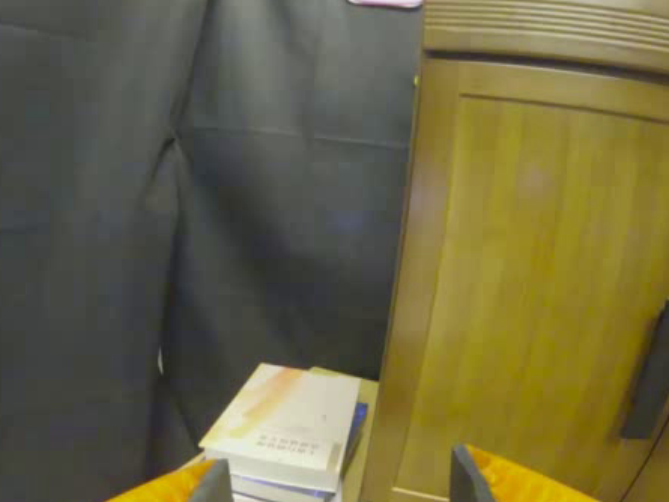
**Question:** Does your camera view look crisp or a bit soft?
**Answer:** a bit soft

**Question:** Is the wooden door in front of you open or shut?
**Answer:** The wooden door is shut.

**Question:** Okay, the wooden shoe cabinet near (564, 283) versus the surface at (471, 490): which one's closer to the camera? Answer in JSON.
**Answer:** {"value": "surface at (471, 490)"}

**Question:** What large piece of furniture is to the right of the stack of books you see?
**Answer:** a wooden cabinet

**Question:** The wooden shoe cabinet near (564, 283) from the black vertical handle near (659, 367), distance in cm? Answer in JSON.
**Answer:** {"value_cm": 12.7}

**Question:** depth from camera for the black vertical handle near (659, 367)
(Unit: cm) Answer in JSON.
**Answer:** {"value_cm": 33.9}

